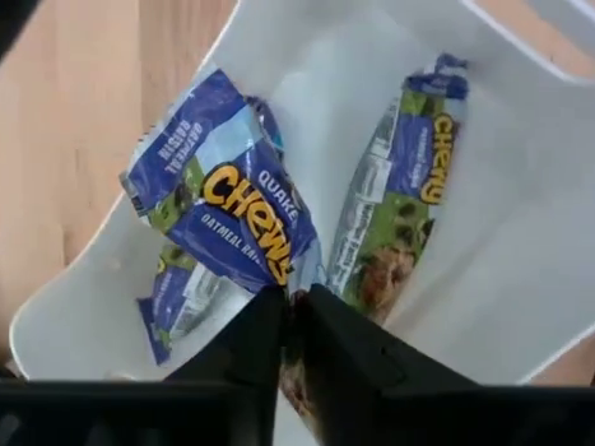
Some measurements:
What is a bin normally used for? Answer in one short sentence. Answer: A bin is normally used for holding or storing things.
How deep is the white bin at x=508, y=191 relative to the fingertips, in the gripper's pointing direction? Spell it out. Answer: eight centimetres
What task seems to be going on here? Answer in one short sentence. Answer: The gripper seems to be picking up or putting down a wrapped snack bar in a white bin.
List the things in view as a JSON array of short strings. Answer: ["snack bars in wrappers", "white bin", "black gripper", "wooden surface"]
